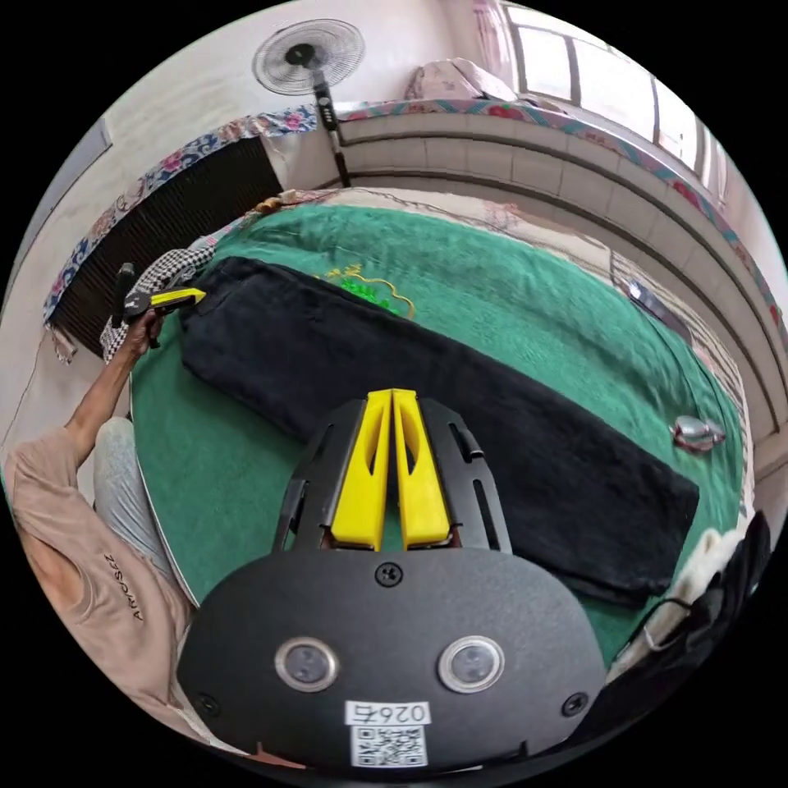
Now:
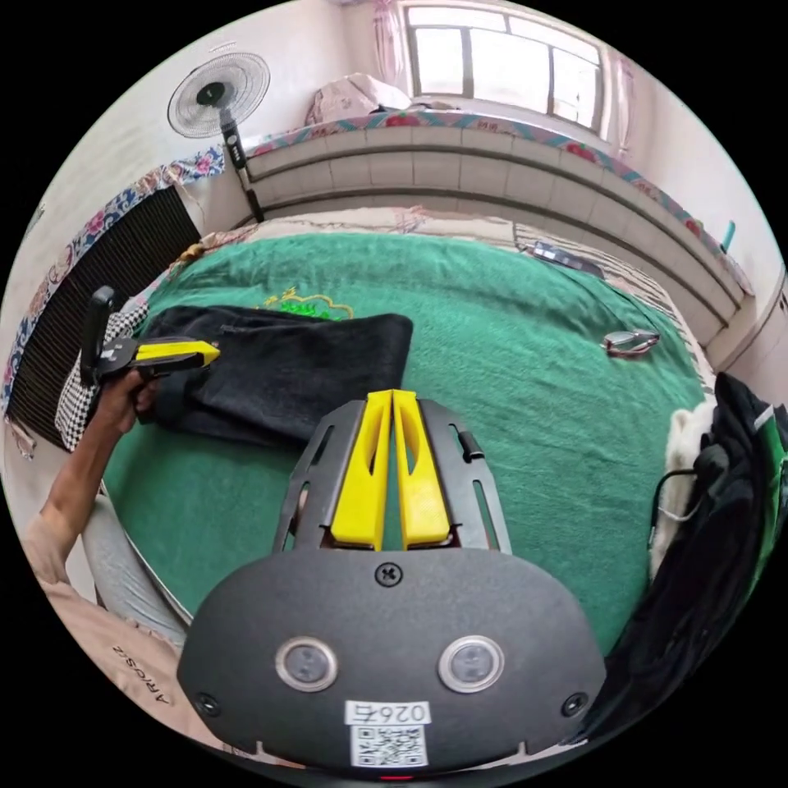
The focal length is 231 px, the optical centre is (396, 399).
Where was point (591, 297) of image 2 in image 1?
[676, 366]
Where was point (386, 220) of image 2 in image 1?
[475, 212]
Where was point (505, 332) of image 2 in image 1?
[576, 381]
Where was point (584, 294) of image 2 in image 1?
[670, 360]
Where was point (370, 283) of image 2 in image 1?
[442, 280]
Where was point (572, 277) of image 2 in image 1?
[662, 335]
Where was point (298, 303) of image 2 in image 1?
[359, 283]
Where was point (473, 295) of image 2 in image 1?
[553, 324]
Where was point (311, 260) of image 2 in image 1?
[385, 239]
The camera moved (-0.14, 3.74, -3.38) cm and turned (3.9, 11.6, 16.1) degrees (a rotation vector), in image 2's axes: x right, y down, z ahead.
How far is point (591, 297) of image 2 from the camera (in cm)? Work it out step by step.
Match in image 1: (676, 366)
Lens distortion: too large to triangulate
Depth ≈ 30.5 cm
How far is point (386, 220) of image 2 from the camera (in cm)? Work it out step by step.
Match in image 1: (475, 212)
Lens distortion: too large to triangulate
Depth ≈ 50.7 cm
